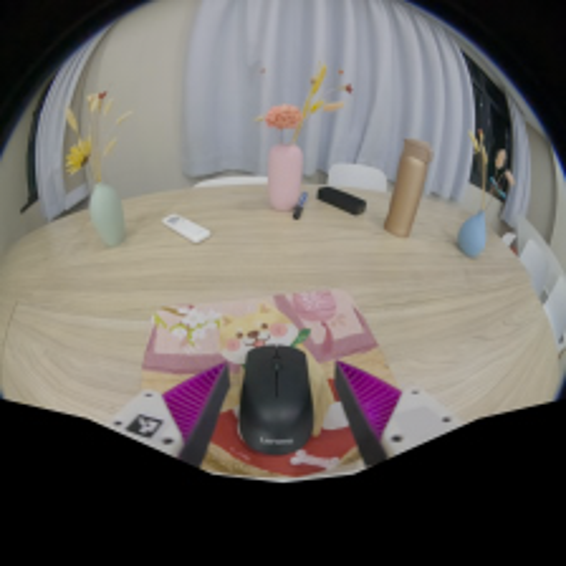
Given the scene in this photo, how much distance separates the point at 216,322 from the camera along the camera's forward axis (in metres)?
0.241

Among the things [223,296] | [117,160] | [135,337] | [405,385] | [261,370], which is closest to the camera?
[261,370]

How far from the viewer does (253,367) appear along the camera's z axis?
17.3 centimetres

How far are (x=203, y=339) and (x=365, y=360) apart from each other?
0.174 metres

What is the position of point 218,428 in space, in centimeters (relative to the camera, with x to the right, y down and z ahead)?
(-5.6, 12.6, 15.4)

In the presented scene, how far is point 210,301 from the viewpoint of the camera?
26.6cm

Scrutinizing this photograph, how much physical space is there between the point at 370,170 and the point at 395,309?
974 mm

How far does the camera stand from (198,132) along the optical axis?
734mm

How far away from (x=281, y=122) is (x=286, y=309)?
320mm

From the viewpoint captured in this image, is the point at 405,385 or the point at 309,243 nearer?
the point at 405,385

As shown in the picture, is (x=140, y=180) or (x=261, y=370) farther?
(x=140, y=180)

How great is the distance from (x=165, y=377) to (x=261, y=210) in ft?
1.280

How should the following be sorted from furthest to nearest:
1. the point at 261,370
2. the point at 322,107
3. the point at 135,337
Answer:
1. the point at 322,107
2. the point at 135,337
3. the point at 261,370

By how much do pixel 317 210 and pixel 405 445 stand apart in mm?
490

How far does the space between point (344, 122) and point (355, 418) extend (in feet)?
3.580

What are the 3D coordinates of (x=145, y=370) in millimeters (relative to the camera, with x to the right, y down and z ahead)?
(-144, 92, 183)

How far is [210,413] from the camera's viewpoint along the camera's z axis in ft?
0.328

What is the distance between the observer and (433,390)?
0.598 ft

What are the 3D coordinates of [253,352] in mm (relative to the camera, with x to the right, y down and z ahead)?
(-27, 64, 194)

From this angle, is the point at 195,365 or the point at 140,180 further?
the point at 140,180

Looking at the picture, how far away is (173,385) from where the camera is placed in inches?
6.98

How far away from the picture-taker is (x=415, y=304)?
283 millimetres

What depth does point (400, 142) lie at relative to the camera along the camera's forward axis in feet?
2.932
